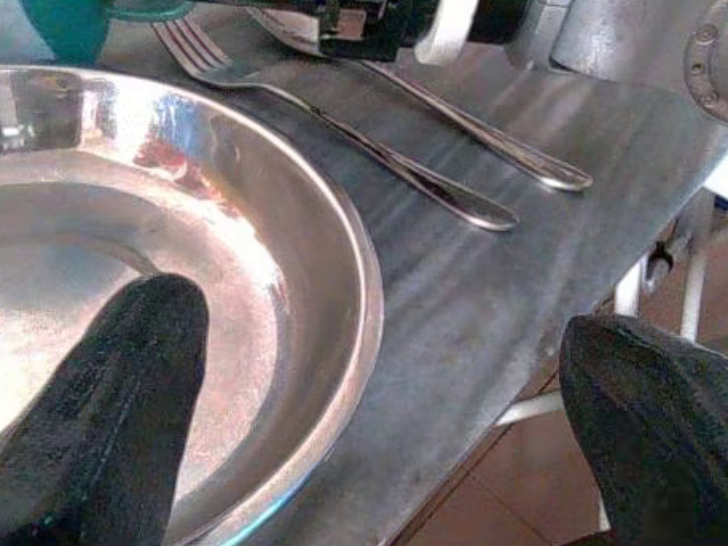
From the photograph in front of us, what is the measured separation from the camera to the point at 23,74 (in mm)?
181

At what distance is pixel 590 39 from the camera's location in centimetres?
20.8

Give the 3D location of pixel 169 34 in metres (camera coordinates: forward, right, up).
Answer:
(0.271, -0.083, 0.102)

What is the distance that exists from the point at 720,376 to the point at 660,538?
0.77 inches

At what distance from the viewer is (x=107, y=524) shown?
0.063 metres

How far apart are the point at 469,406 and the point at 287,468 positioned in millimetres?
65

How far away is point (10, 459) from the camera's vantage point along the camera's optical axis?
6.1cm

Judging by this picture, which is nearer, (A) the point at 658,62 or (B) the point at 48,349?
(B) the point at 48,349

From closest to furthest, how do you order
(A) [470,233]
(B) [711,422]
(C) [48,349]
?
1. (B) [711,422]
2. (C) [48,349]
3. (A) [470,233]

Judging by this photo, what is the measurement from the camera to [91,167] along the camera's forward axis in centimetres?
19.0

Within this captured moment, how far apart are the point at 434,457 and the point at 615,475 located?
0.263ft

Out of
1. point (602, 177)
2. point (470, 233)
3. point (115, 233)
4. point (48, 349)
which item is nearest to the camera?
point (48, 349)

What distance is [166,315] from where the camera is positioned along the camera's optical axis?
8.5 cm

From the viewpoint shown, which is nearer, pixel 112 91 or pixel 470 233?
pixel 112 91

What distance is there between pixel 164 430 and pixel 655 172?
0.860 feet

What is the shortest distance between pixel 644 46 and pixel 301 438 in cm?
16.1

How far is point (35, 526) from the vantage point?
5.5cm

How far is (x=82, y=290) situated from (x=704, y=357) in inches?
5.75

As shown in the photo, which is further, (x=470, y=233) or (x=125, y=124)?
(x=470, y=233)

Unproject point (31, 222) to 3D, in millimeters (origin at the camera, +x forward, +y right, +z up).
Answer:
(177, -93, 14)

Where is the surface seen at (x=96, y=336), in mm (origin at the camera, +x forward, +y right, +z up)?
(77, -33, -8)

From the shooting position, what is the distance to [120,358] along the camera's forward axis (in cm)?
7.3

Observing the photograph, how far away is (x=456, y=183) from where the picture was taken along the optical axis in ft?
0.802
